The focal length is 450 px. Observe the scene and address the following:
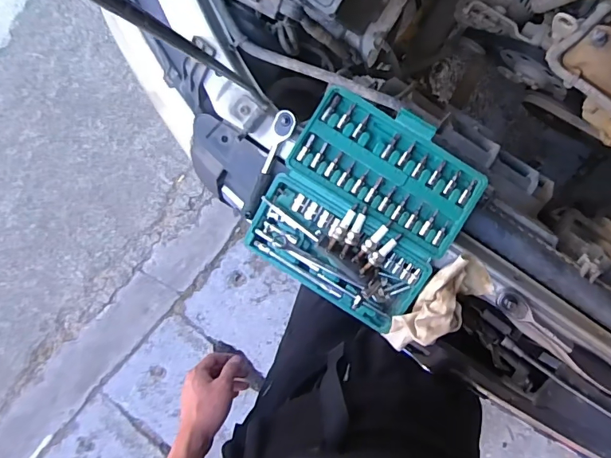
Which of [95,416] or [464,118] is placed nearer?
[464,118]

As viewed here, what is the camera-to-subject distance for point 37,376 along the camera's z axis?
7.213 feet

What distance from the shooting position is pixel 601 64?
52.7cm

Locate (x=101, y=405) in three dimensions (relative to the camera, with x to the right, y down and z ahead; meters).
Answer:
(-0.841, 0.743, 2.148)

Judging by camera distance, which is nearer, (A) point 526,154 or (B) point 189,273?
(A) point 526,154

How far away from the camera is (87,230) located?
1939mm

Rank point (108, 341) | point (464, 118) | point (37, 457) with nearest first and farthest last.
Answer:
point (464, 118)
point (108, 341)
point (37, 457)

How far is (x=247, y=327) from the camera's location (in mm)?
1832

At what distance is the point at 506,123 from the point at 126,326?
1.658 m

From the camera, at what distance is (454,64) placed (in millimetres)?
1382

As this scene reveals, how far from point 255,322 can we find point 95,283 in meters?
0.679

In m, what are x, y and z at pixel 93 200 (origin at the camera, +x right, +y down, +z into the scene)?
(-0.803, -0.122, 1.909)

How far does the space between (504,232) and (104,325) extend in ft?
5.995

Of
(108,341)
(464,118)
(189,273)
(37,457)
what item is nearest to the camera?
(464,118)

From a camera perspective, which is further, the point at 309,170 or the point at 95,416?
the point at 95,416

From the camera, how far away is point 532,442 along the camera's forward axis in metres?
1.779

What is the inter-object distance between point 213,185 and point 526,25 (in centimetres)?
59.3

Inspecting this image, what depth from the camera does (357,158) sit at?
56.5 cm

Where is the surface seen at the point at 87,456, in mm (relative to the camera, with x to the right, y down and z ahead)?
(-931, 993, 2248)

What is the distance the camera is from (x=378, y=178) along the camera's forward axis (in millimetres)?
562

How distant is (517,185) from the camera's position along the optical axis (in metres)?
0.624

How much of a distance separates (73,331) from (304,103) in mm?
1779

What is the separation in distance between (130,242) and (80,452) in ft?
3.383
